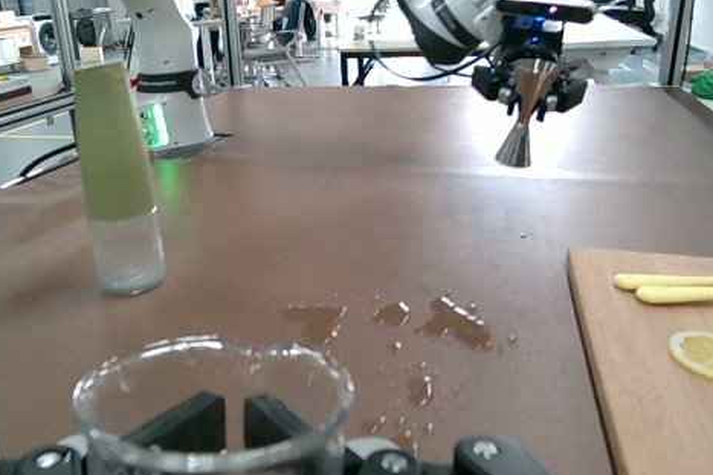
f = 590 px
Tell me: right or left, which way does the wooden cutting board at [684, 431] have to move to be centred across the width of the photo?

left

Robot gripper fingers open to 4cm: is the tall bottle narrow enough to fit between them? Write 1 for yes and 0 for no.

0

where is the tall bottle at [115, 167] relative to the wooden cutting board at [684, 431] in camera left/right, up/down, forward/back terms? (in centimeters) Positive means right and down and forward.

[-41.4, -17.4, 21.2]

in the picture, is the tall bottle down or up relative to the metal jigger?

down

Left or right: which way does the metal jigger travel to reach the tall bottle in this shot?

left

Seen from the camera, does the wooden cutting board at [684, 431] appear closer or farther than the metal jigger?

closer

